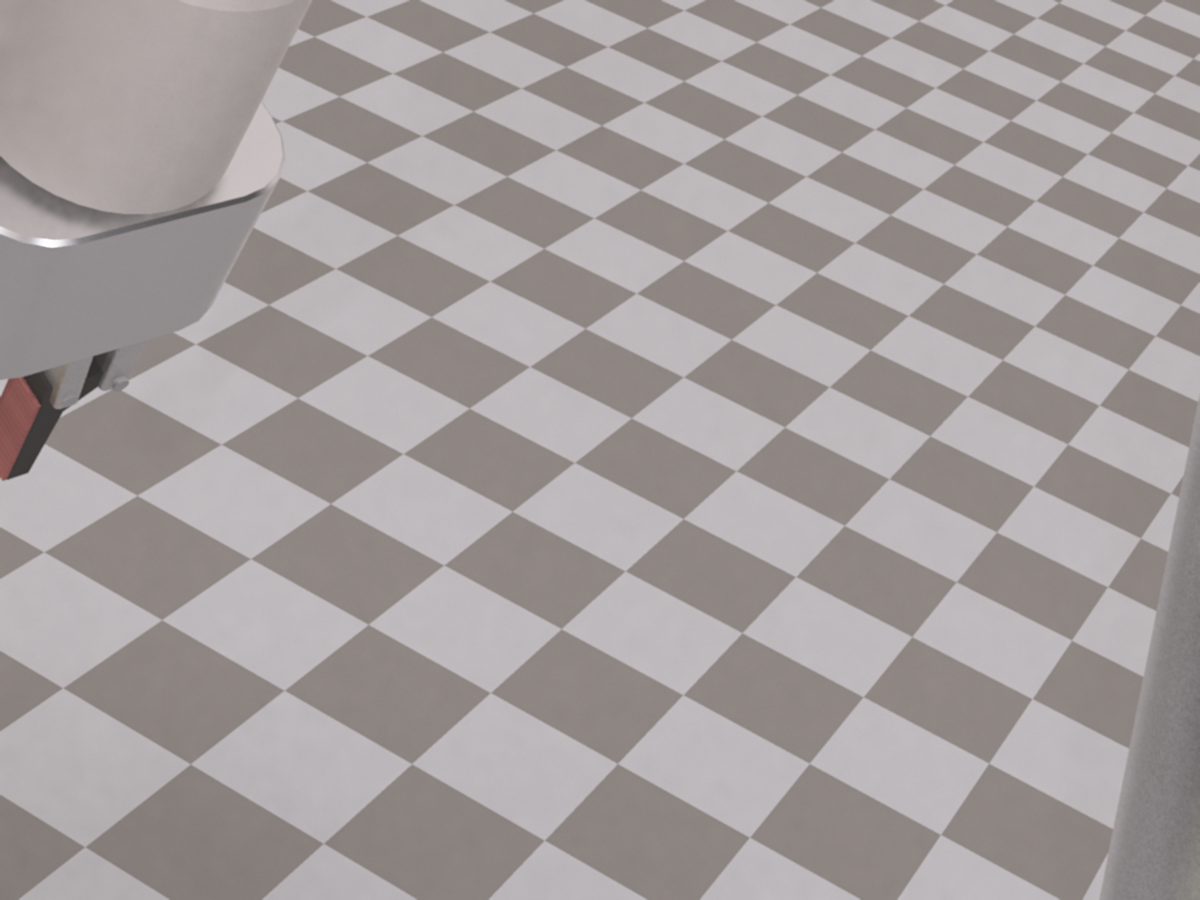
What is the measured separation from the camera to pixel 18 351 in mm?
476

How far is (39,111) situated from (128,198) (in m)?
0.03

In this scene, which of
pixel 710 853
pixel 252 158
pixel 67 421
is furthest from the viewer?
pixel 67 421

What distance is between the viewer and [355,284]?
956 mm

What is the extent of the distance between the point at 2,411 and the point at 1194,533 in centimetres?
35.4

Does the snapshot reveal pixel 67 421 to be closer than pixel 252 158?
No

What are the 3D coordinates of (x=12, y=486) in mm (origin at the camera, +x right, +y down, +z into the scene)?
(-203, 13, 775)

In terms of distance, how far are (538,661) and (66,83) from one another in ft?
1.23

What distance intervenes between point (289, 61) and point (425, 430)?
33.2 cm

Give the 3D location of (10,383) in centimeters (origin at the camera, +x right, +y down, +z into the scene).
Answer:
(-14.8, -1.7, 56.2)

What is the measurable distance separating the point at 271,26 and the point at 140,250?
6.7 cm

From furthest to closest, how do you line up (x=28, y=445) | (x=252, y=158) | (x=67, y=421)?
(x=67, y=421) > (x=28, y=445) > (x=252, y=158)

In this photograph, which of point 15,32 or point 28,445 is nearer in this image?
point 15,32

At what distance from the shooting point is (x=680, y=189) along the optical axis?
3.678 ft

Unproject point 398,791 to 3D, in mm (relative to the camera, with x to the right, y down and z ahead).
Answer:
(-62, 105, 694)

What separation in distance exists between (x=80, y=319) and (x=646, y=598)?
369 millimetres

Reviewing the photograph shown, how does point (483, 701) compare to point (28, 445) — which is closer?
point (28, 445)

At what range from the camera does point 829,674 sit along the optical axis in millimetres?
804

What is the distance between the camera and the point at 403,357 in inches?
36.03

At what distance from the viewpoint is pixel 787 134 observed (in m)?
1.22

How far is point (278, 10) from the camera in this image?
16.60 inches

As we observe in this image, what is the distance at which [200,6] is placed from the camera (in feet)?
1.35

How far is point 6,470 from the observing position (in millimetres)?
577
